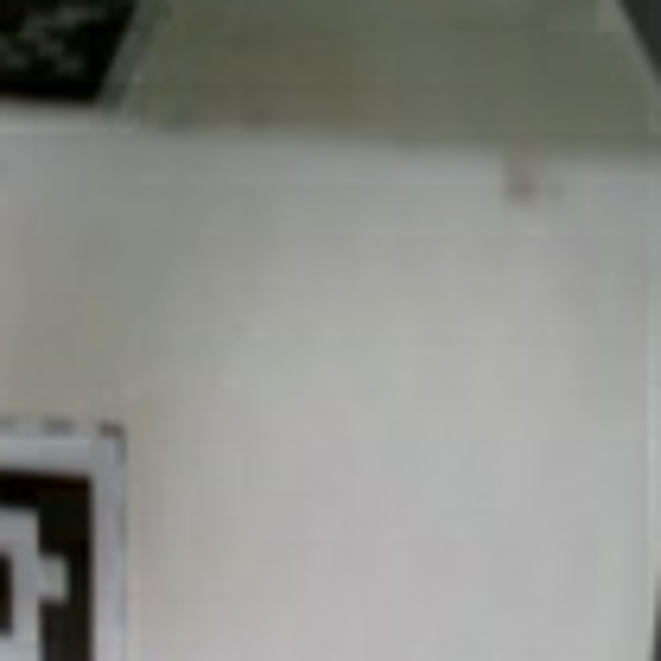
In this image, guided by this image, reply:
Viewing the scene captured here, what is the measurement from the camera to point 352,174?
0.079m

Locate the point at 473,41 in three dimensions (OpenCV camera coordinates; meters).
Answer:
(0.014, -0.015, 0.094)

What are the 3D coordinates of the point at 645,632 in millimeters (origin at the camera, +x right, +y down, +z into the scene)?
(27, 15, 89)

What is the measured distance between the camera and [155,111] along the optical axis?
0.080 metres

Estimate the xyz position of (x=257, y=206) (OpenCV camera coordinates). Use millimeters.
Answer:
(-6, -6, 79)

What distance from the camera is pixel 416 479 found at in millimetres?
85

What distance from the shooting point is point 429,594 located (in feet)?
0.290

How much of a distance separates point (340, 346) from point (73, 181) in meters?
0.023

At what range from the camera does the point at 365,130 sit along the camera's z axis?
80 mm

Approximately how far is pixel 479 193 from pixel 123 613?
3.7cm

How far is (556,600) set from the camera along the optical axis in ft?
0.290

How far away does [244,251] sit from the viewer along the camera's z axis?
80 millimetres

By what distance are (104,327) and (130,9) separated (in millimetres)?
22

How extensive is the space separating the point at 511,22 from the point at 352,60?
0.018m

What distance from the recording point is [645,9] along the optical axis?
10.74 inches

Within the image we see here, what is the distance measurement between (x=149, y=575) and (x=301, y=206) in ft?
0.077

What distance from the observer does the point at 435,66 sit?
0.089 m
